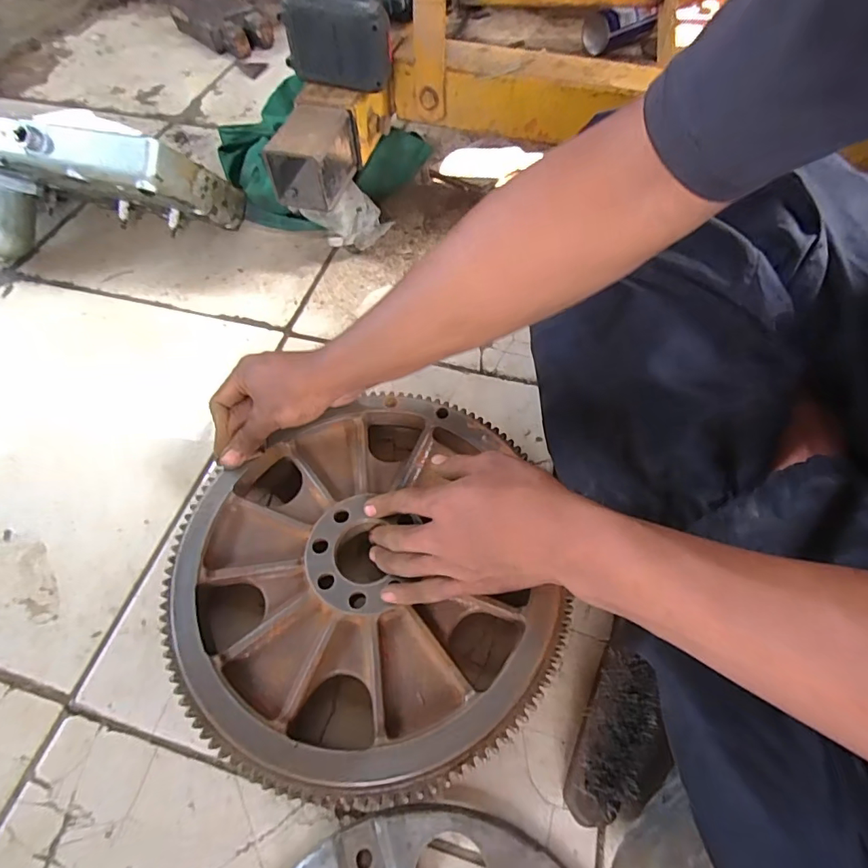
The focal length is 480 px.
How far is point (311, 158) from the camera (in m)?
0.508
